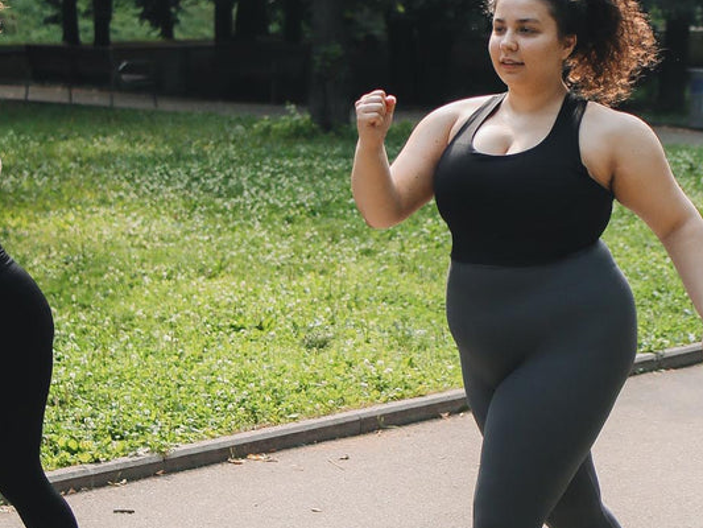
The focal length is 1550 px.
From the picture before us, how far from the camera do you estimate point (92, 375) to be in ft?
24.4

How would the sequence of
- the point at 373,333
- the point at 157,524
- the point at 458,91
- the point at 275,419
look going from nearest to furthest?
1. the point at 157,524
2. the point at 275,419
3. the point at 373,333
4. the point at 458,91

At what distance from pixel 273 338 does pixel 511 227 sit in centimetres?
492

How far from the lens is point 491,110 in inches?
149

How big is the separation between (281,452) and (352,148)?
1360 cm

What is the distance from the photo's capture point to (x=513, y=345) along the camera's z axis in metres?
3.56

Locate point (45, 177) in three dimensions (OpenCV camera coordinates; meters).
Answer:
(-3.18, -0.90, 16.12)

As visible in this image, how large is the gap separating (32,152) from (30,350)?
49.7ft

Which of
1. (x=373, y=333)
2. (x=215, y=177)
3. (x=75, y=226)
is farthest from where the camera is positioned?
(x=215, y=177)

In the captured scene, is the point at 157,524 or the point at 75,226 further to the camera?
the point at 75,226

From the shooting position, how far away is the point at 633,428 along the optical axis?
6.99 metres

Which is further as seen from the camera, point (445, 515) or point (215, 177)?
point (215, 177)

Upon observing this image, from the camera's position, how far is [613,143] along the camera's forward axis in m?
3.56

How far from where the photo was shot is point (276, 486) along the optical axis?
19.7ft

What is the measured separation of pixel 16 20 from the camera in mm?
54901

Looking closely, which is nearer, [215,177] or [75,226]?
[75,226]

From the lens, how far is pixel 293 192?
49.3 feet

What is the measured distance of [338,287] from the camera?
9.95m

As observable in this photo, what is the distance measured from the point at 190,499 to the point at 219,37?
35646mm

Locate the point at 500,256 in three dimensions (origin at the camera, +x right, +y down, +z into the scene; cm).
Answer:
(35, -2, 359)

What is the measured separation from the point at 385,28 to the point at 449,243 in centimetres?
2062

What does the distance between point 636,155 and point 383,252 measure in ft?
25.7

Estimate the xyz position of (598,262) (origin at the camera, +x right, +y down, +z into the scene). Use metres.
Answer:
(0.58, 0.00, 3.61)
